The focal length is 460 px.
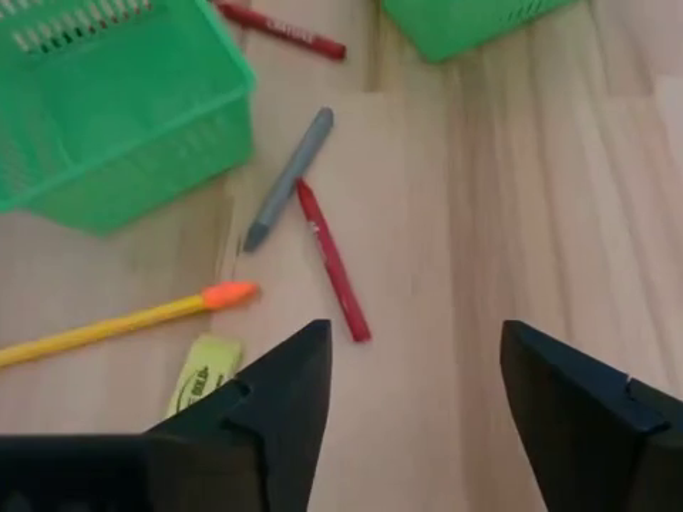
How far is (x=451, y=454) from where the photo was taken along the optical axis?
0.597 feet

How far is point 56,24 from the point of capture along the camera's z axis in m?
0.272

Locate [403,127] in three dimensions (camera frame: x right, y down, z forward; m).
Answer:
(0.034, -0.069, 0.246)

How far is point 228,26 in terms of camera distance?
0.940ft

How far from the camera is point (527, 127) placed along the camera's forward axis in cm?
23.9

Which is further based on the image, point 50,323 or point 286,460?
point 50,323

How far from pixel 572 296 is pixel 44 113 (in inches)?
11.48

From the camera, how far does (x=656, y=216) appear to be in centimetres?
21.3

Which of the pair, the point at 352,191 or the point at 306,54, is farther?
the point at 306,54

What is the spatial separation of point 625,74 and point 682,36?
49 mm

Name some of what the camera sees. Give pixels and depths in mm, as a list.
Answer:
- grey pen (288, 181): 233 mm
- red crayon (335, 260): 216 mm

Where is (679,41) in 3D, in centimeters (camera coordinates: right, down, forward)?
(19.7, -12.5, 25.4)

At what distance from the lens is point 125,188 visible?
208 millimetres

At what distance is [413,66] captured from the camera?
0.262 meters

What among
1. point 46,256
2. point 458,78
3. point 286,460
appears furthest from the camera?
point 458,78

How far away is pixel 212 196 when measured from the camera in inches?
9.41

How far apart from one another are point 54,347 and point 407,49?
0.775 feet

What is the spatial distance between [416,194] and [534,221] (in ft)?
0.193
